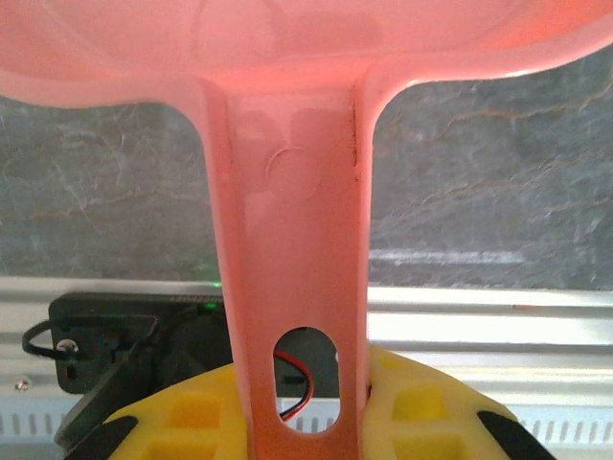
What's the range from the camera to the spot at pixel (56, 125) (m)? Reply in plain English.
That's 0.216 metres.
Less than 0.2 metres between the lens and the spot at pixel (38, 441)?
no
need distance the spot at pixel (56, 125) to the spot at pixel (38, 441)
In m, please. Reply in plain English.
About 0.228 metres apart.
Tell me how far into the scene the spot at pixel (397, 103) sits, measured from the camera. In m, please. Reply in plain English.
Approximately 0.219 metres.
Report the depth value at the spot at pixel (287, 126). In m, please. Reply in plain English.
0.063 metres from the camera.
